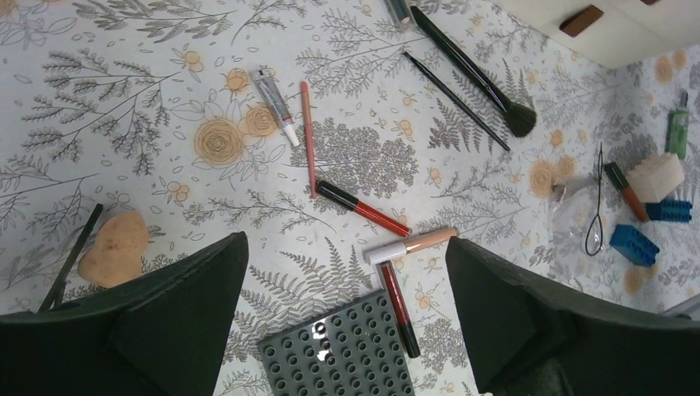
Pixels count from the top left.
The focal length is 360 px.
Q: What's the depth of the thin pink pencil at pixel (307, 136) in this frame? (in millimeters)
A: 322 millimeters.
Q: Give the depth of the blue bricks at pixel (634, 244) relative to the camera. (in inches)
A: 18 inches.
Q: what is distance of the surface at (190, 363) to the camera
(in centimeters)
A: 10 centimeters.
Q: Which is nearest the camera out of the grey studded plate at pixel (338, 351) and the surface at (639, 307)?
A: The grey studded plate at pixel (338, 351).
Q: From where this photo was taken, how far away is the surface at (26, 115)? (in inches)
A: 10 inches.
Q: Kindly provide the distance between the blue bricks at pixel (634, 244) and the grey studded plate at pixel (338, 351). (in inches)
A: 16 inches.
